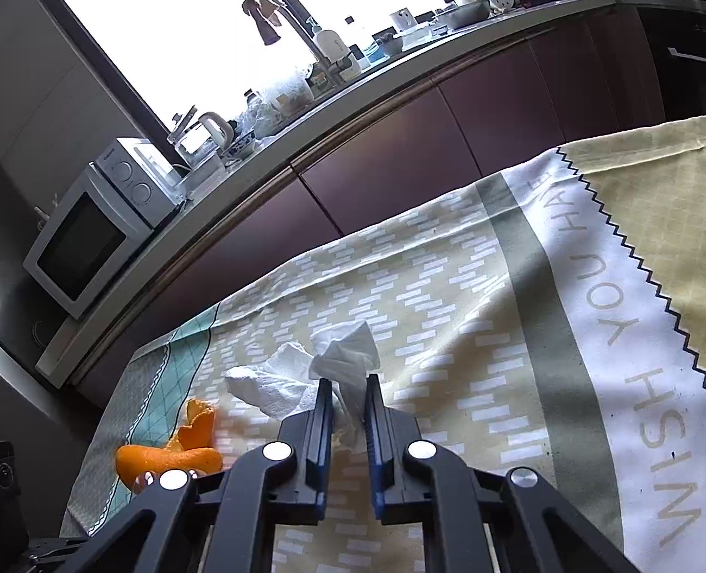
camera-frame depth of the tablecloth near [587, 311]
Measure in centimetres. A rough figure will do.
12 cm from the camera.
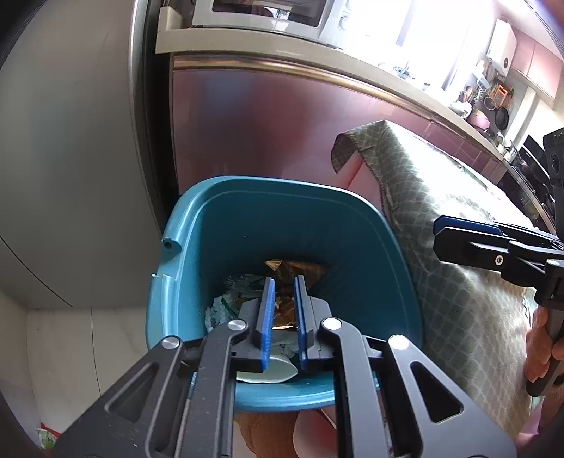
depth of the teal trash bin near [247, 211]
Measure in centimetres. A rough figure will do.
23 cm from the camera.
